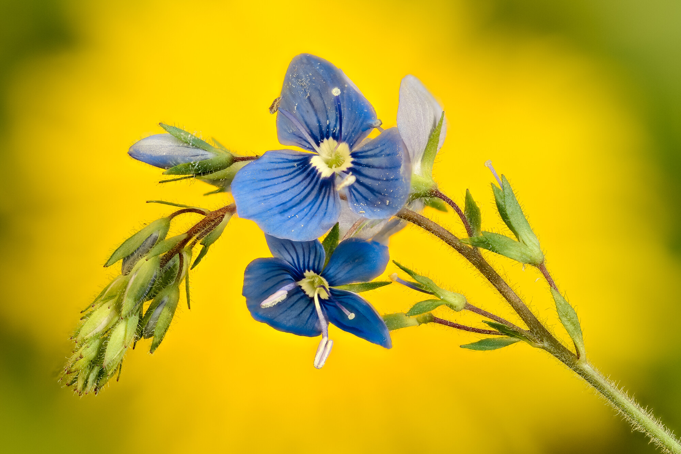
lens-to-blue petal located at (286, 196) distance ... 4.7 cm
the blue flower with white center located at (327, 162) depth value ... 4.9 cm
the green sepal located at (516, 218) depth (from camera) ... 4.9 cm
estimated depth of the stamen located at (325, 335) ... 4.7 cm
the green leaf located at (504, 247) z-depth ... 4.8 cm
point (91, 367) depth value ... 4.7 cm
